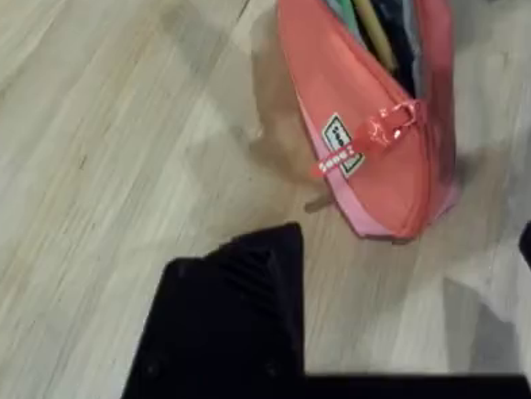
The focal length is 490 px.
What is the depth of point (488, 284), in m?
0.316
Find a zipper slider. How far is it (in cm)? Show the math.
Position in the image: (381, 130)
Edge pixels: (357, 127), (378, 153)
Size in pixels = sqrt((378 - 357)**2 + (153 - 127)**2) = 33 px
Actual size ~ 1.9 cm
Distance = focal length * actual size / size in pixels = 490 * 1.9 / 33 = 28.2 cm
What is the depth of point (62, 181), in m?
0.337
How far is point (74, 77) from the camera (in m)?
0.370
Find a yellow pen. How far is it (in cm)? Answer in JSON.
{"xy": [364, 6], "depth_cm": 34.1}
